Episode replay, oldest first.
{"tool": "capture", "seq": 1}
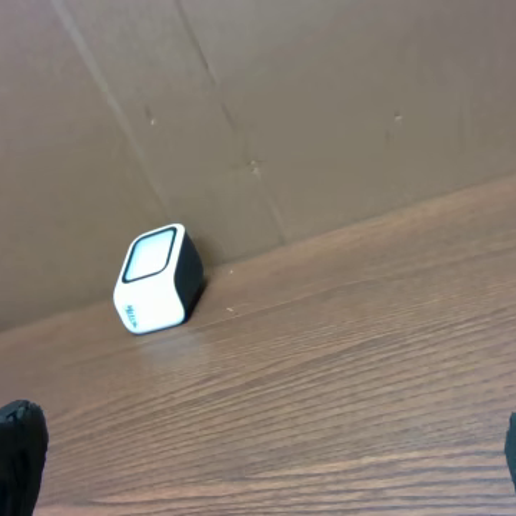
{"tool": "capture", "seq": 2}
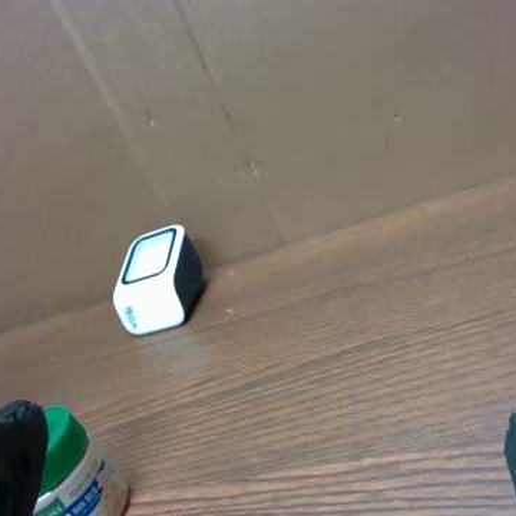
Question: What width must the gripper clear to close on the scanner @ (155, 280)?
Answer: ~119 mm

